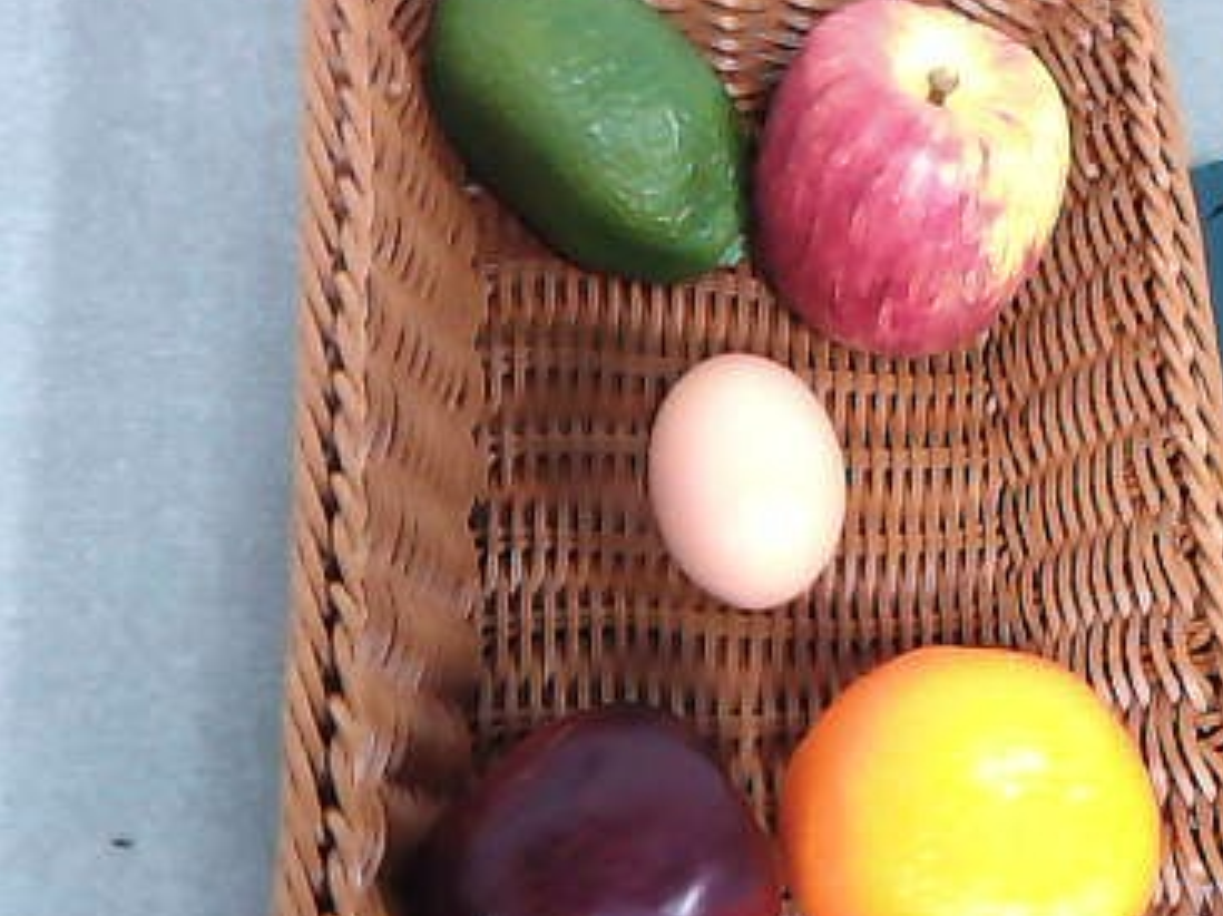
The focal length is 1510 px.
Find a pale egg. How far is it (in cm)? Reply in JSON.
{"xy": [750, 483], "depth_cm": 32.2}
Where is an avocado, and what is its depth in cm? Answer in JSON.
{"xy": [586, 108], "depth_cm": 32.8}
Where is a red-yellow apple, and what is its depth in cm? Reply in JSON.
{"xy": [910, 168], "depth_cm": 32.2}
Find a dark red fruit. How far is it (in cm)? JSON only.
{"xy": [609, 870], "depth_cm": 26.9}
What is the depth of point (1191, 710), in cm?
32.9
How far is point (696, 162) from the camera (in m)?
0.34
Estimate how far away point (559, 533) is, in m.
0.35
